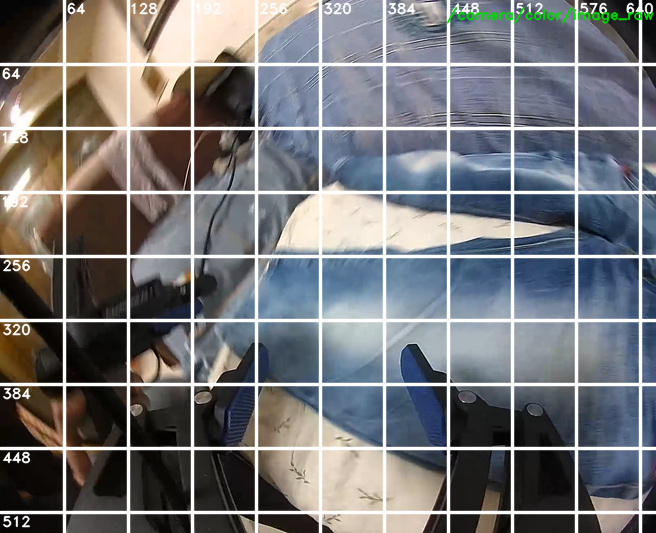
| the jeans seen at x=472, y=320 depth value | 16.2cm |
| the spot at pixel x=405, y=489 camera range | 11.6cm |
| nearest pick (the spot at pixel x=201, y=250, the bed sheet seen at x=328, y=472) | The bed sheet seen at x=328, y=472 |
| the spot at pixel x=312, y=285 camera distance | 28.2cm |
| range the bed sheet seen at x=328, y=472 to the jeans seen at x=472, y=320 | 15.3cm |
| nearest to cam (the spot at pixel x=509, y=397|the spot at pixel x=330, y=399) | The spot at pixel x=509, y=397 |
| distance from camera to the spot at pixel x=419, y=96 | 33.7cm |
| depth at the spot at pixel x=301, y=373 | 21.3cm |
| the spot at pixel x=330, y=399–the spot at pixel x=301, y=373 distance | 4.0cm |
